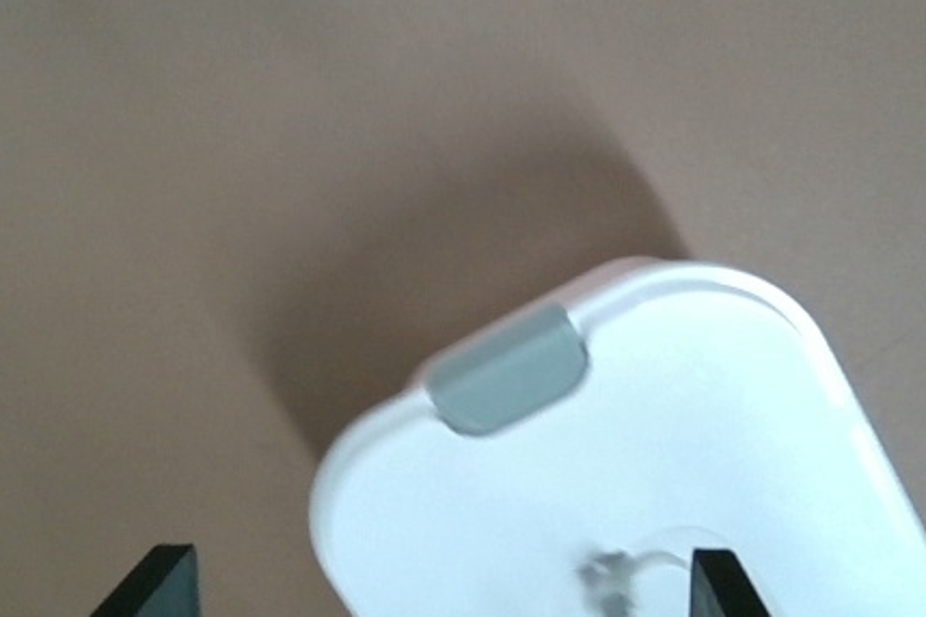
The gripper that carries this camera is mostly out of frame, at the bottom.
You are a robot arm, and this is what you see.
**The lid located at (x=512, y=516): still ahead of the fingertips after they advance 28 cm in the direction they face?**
No

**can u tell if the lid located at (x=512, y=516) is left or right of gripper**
right

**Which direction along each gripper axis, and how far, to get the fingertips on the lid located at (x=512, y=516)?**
Right 1.7 cm, down 5.7 cm, forward 18.8 cm

